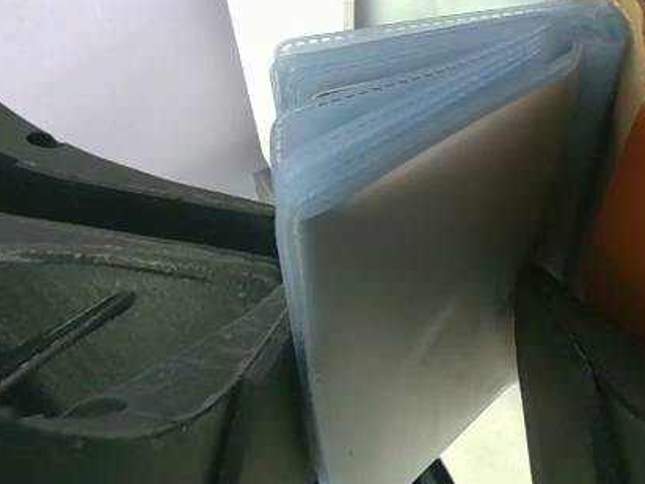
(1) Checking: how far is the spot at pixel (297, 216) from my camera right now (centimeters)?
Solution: 8.6
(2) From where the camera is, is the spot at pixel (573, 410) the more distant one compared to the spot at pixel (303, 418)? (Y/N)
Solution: N.
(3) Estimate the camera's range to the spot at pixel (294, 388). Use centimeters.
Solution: 11.0
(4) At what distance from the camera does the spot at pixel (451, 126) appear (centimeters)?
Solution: 9.3
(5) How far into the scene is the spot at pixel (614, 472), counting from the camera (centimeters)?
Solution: 7.0
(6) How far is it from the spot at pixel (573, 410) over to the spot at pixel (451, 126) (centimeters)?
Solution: 4.2
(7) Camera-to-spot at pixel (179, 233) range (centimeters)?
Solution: 17.5
